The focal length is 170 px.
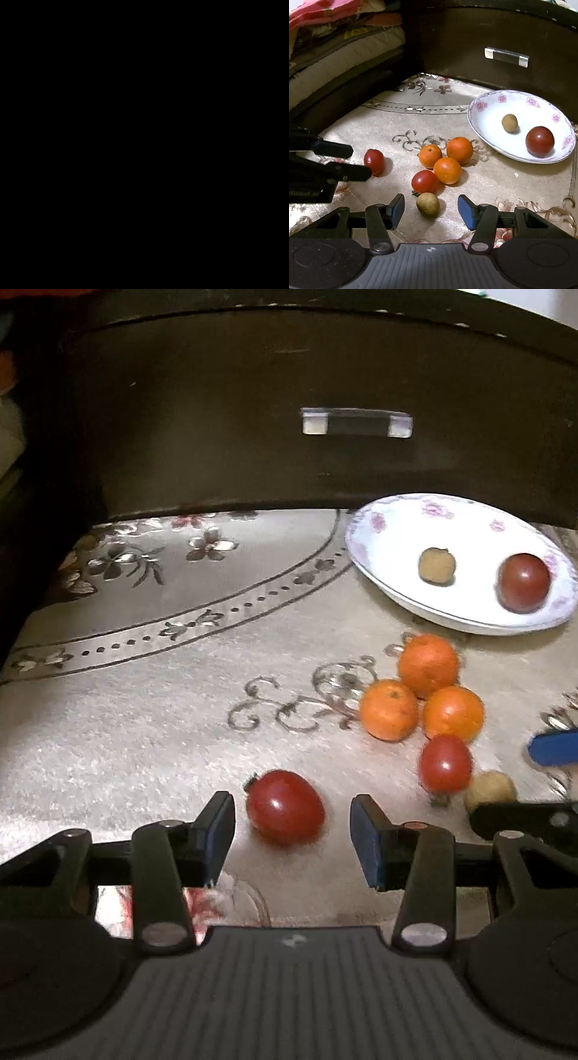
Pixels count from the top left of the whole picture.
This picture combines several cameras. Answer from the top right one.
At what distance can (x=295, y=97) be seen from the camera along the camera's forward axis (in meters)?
0.229

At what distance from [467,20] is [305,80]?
344mm

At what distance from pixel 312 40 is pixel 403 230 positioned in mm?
397

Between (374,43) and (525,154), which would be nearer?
(525,154)

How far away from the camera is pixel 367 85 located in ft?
1.193

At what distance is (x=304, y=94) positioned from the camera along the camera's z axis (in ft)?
0.807

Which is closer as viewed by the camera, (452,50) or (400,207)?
(400,207)

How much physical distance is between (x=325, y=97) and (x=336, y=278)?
1.162 ft

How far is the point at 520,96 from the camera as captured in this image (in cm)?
28.1

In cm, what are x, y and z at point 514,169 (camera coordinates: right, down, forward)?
(10.8, 3.1, 20.1)

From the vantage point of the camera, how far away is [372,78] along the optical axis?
36.8cm

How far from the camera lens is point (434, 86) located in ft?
1.250

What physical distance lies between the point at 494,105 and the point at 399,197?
0.244m

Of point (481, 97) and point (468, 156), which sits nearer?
point (468, 156)

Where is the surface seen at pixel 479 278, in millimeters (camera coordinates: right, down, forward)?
(14, 40, 36)

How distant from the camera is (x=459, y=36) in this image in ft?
1.009

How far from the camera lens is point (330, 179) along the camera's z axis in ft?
0.376
